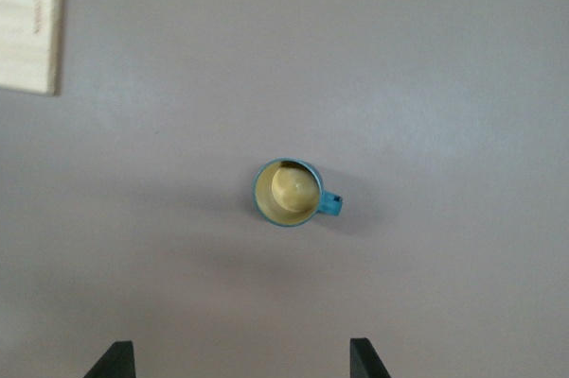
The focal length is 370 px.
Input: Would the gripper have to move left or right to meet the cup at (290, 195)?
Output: Right, that's it.
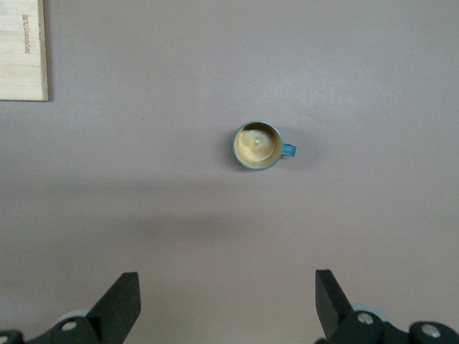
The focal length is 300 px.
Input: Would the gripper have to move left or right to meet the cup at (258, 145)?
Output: Right, that's it.
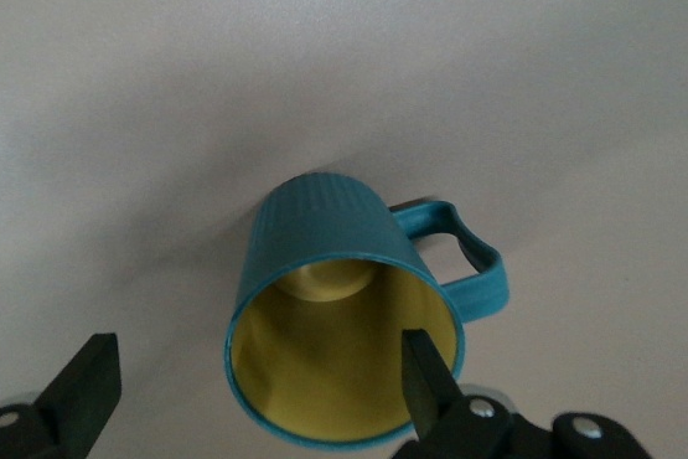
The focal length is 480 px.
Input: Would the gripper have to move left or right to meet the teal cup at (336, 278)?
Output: Right, that's it.
